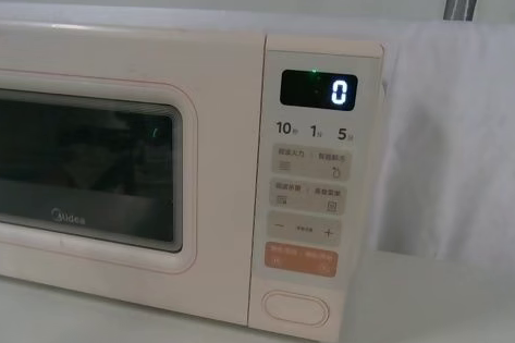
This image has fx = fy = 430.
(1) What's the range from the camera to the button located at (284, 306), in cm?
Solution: 36.4 cm.
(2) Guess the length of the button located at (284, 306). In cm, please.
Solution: 5.6 cm.
